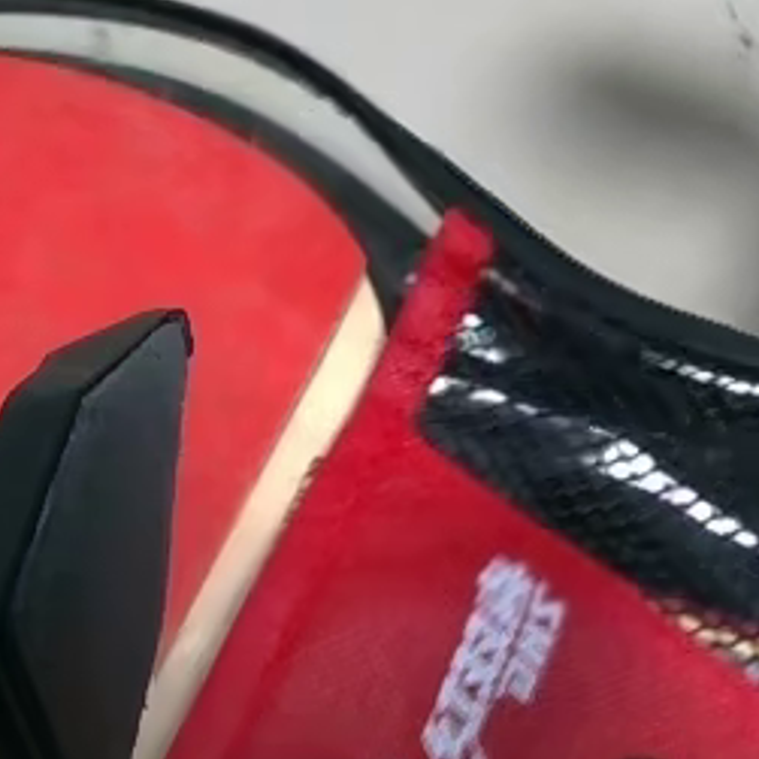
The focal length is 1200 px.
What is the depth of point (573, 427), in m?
0.230
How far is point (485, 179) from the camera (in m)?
0.310
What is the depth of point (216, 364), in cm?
23.1
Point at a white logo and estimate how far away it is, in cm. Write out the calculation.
Location: (515, 621)
Endpoints: (449, 665), (534, 697)
Apparent span = sqrt((534 - 449)**2 + (697 - 665)**2) = 91 px
True span ~ 1.5 cm
Distance = focal length * true span / apparent span = 1200 * 1.5 / 91 = 19.8 cm
